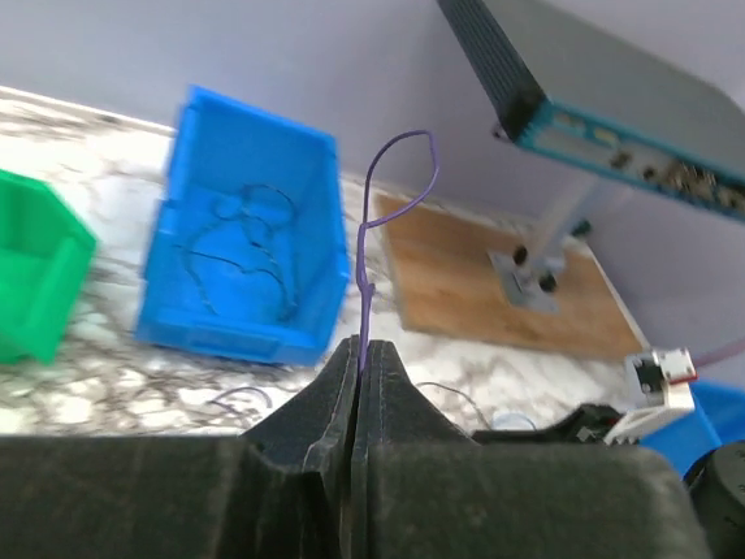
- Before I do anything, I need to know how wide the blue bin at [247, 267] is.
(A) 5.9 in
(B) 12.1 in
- (A) 5.9 in
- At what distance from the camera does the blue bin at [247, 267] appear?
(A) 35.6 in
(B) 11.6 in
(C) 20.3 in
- (C) 20.3 in
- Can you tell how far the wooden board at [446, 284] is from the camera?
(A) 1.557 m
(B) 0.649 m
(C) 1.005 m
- (B) 0.649 m
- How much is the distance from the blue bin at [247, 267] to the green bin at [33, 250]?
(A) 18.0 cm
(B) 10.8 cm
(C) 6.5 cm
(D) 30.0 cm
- (A) 18.0 cm
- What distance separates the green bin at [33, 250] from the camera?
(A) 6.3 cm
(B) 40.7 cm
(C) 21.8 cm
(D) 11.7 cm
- (B) 40.7 cm
